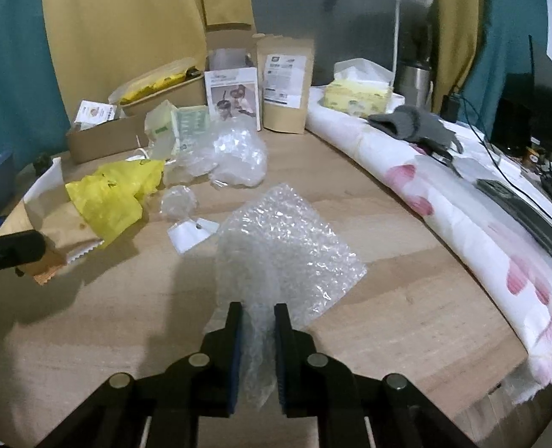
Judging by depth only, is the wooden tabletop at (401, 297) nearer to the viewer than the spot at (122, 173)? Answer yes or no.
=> Yes.
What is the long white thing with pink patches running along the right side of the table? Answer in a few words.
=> A rolled-up flowered cloth
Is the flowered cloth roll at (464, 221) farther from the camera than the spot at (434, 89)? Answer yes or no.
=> No.
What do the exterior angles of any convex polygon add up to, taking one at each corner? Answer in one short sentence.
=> They always add up to 360 degrees.
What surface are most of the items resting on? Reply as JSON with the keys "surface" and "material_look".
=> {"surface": "tabletop", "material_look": "light brown wood"}
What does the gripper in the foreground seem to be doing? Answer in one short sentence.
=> It seems to be picking up or moving a clear, crinkly sheet of plastic wrap.
